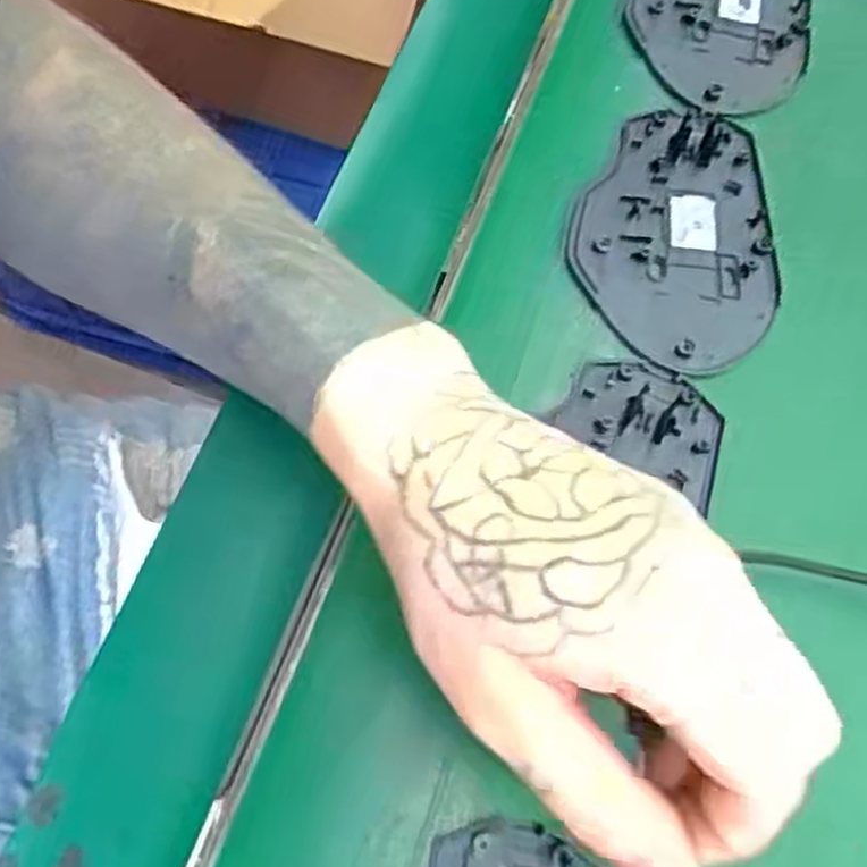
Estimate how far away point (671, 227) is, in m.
0.34
